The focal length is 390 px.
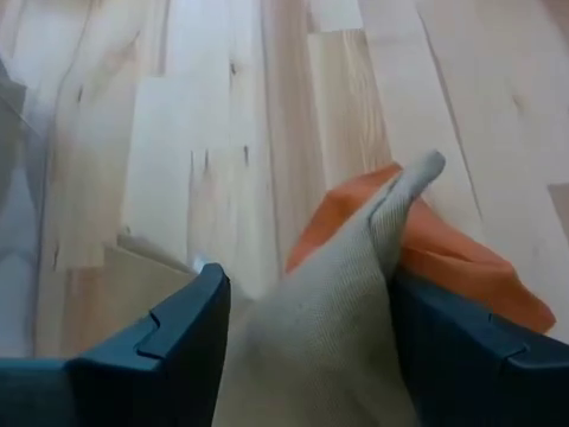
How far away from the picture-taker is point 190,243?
232mm

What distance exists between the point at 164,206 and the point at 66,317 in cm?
8.5

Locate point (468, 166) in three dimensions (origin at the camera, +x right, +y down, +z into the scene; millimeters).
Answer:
(115, -29, 245)

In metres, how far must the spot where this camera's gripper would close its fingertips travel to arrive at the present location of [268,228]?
0.125

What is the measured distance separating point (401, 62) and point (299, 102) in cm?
8.2

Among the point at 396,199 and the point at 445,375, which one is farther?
the point at 396,199

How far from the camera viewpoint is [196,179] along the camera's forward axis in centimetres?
25.0

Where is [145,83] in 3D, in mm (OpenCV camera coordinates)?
(-105, -98, 286)

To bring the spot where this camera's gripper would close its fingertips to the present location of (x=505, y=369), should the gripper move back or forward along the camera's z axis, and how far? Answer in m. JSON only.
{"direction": "back", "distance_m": 0.051}

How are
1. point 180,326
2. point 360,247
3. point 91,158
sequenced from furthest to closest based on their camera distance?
point 91,158 > point 360,247 > point 180,326

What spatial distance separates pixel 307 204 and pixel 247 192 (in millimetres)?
39

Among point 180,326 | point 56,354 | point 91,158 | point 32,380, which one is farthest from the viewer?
point 91,158

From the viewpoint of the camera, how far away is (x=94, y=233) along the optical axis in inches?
9.33

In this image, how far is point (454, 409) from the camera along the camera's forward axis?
72 millimetres

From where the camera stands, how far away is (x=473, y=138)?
0.829 feet

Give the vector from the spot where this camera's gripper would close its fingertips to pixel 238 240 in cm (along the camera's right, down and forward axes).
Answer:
(-3.3, -0.4, 12.1)

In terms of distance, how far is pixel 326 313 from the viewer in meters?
0.103

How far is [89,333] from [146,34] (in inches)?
9.21

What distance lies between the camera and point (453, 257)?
149 millimetres

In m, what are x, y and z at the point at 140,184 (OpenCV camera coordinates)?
(-0.096, -0.019, 0.250)

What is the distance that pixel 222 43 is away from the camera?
29.9 centimetres

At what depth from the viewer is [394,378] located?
4.10 inches

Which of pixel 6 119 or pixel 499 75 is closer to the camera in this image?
pixel 6 119

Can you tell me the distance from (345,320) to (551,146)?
0.224 metres

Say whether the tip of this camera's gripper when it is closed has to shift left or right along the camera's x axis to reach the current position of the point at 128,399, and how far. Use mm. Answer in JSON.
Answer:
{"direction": "left", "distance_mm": 25}

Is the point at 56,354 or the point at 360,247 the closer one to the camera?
the point at 360,247

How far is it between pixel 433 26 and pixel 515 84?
0.075 m
